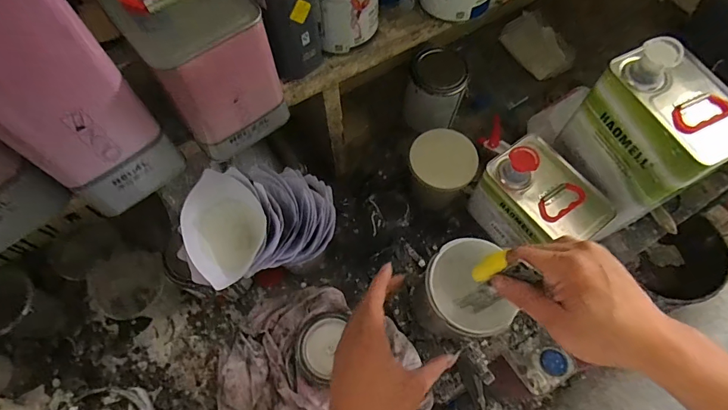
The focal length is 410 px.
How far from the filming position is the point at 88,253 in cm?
68.9

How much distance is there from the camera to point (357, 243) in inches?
29.60

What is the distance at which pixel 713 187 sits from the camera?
0.773 m

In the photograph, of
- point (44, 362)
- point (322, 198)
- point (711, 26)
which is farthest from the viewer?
point (711, 26)

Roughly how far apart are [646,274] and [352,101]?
1.041 m

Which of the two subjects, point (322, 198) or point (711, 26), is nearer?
point (322, 198)

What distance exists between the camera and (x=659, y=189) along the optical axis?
0.543m

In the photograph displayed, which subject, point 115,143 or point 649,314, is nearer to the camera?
point 649,314

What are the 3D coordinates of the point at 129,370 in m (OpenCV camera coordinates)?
(-0.367, 0.260, 0.644)

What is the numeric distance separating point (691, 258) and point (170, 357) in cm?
132.9

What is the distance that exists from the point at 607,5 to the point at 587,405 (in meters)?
1.106

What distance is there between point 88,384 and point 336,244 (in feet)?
1.433

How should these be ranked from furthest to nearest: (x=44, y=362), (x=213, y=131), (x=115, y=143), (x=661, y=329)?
(x=44, y=362)
(x=213, y=131)
(x=115, y=143)
(x=661, y=329)

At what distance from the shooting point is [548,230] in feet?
1.930

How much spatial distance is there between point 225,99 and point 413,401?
0.348m

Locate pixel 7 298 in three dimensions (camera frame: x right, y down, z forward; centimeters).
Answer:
(-52.2, 13.6, 60.2)

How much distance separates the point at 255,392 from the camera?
58.0 centimetres

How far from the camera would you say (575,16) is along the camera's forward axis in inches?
38.75

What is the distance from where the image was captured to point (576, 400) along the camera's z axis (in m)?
1.241

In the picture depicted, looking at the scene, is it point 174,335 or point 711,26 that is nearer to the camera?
point 174,335

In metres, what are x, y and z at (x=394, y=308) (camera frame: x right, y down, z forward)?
(0.051, 0.171, 0.679)

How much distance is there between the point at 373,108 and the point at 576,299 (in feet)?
2.126

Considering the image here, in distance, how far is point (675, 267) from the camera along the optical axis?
3.890 feet
